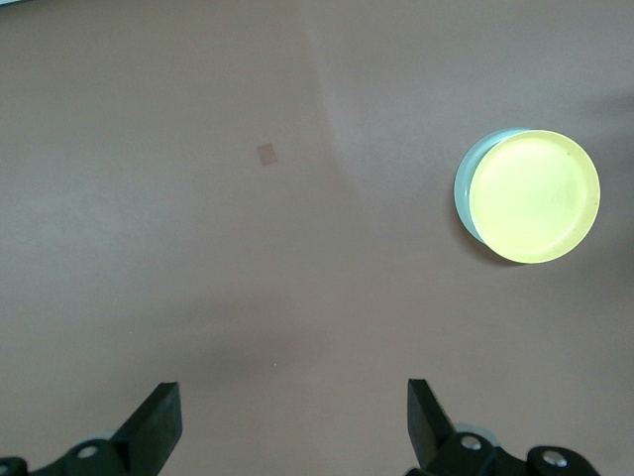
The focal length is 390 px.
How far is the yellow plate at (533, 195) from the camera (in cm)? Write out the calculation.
Physical span ≈ 17.8 cm
Edge pixels: (475, 226), (594, 167)
Span in the image = √((594 − 475)² + (226 − 167)²) = 133 px
Distance from the camera = focal length × physical span ÷ span in the image = 390 × 17.8 ÷ 133 = 52.2 cm
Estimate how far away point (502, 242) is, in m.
0.547
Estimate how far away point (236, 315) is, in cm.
58.3
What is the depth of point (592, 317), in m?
0.581
